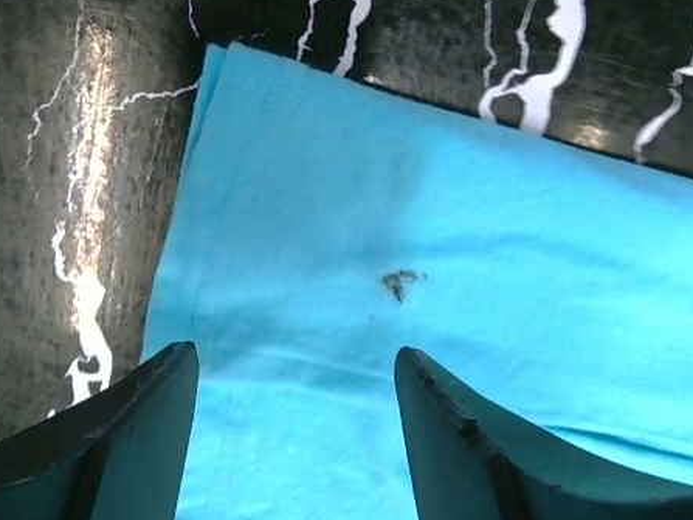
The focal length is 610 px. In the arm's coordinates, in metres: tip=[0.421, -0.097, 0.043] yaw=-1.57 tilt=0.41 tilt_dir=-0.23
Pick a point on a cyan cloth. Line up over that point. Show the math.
Cyan cloth: at (425, 291)
Where the gripper would land: (285, 299)
Gap right in the image ≈ 0.042 m
Gap up in the image ≈ 0.001 m
Image right, in the arm's axes = (cos(yaw), sin(yaw)) = (cos(-1.57), sin(-1.57)) = (0.001, -1.000)
Image up, in the arm's axes = (-sin(yaw), cos(yaw)) = (1.000, 0.001)
Move = gap right × image right + gap up × image up = 0.042 × (0.001, -1.000) + 0.001 × (1.000, 0.001) = (0.001, -0.042) m
Target = tip + move = (0.421, -0.097) + (0.001, -0.042) = (0.422, -0.139) m
Distance to move = √(0.001² + (-0.042)²) = 0.042 m
Lined up before moving (within 0.02 m)? 0.042 ≥ 0.02, so no
